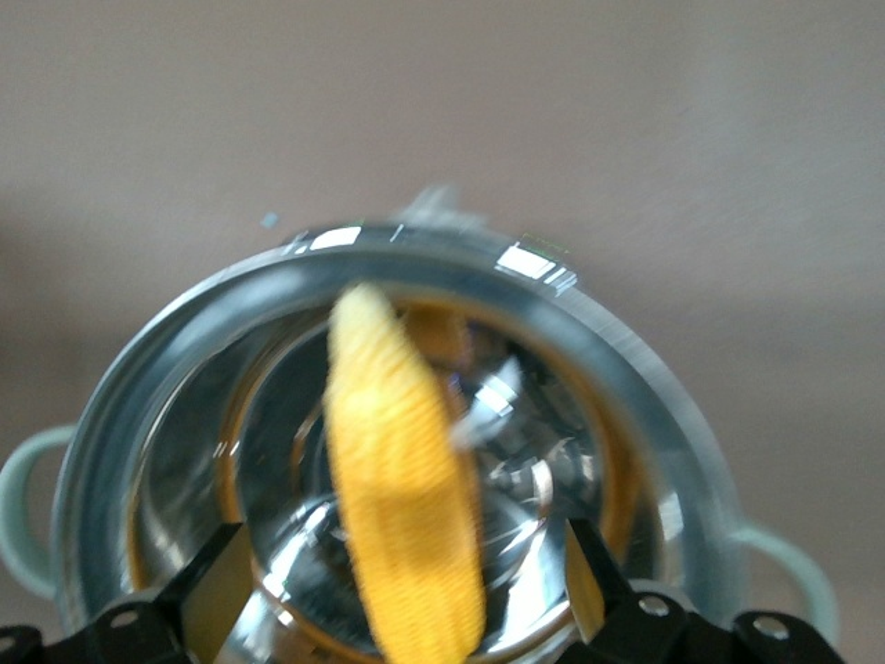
<question>how far left or right do the fingers have to go to be in line with the corn @ [404, 490]
A rough figure will do. Use a full sentence.</question>
<answer>The sideways correction needed to align the end effector with the corn @ [404, 490] is 4 mm left.</answer>
<question>I need the approach-axis distance from the fingertips to the corn @ [404, 490]. A rough figure will do. Use a full sentence.</question>
<answer>Projected onto the approach axis, the distance from the fingertips to the corn @ [404, 490] comes to 36 mm.</answer>
